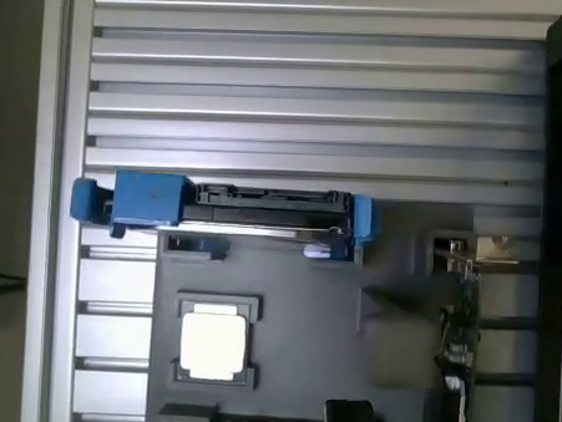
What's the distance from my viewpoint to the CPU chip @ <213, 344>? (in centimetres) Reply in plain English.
The CPU chip @ <213, 344> is at a depth of 32.2 centimetres.

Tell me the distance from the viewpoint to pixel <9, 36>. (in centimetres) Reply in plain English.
Pixel <9, 36> appears at a camera distance of 131.0 centimetres.

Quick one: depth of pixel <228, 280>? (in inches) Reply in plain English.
The range from the camera to pixel <228, 280> is 13.3 inches.

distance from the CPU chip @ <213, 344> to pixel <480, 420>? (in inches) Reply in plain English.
The distance from the CPU chip @ <213, 344> to pixel <480, 420> is 7.5 inches.

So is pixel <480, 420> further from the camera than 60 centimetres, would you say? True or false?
False

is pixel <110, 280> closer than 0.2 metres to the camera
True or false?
False

